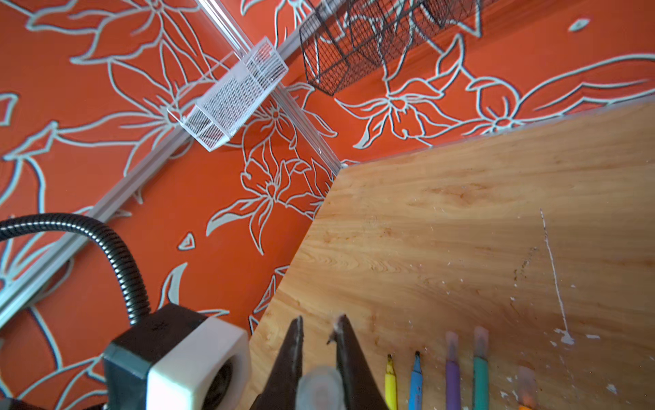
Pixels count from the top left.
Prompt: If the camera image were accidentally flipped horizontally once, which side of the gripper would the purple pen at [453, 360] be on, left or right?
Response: Left

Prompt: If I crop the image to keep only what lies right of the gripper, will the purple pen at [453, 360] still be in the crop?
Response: Yes

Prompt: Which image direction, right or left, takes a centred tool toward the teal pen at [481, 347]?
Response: Right

